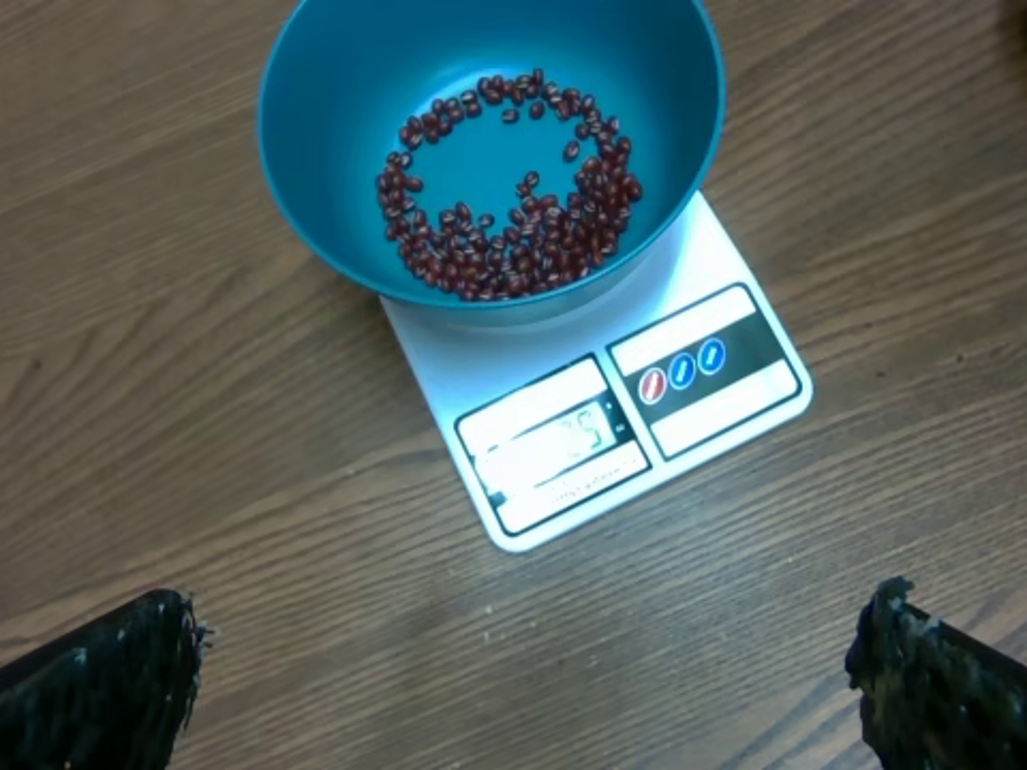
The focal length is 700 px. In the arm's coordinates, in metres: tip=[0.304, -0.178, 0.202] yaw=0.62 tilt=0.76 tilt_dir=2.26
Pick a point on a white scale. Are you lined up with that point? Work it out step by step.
White scale: pixel (591, 398)
Spot straight below the gripper: (565, 614)
Offset right in the image ≈ 0.012 m
Offset up in the image ≈ 0.087 m
Image right, in the arm's axes = (cos(yaw), sin(yaw)) = (cos(0.62), sin(0.62)) = (0.814, 0.581)
Image up, in the arm's axes = (-sin(yaw), cos(yaw)) = (-0.581, 0.814)
Move = offset right × image right + offset up × image up = 0.012 × (0.814, 0.581) + 0.087 × (-0.581, 0.814) = (-0.041, 0.078) m
New position = tip + move = (0.304, -0.178) + (-0.041, 0.078) = (0.263, -0.100) m
Length of the move = √((-0.041)² + 0.078²) = 0.088 m
Lined up (within 0.02 m)? 0.088 ≥ 0.02, so no
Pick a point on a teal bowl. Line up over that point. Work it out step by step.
Teal bowl: pixel (373, 56)
Spot straight below the gripper: (565, 614)
Offset right in the image ≈ -0.077 m
Offset up in the image ≈ 0.221 m
Image right, in the arm's axes = (cos(yaw), sin(yaw)) = (cos(0.62), sin(0.62)) = (0.814, 0.581)
Image up, in the arm's axes = (-sin(yaw), cos(yaw)) = (-0.581, 0.814)
Move = offset right × image right + offset up × image up = -0.077 × (0.814, 0.581) + 0.221 × (-0.581, 0.814) = (-0.191, 0.135) m
New position = tip + move = (0.304, -0.178) + (-0.191, 0.135) = (0.113, -0.043) m
Length of the move = √((-0.191)² + 0.135²) = 0.234 m
Already lined up (within 0.02 m)? 0.234 ≥ 0.02, so no
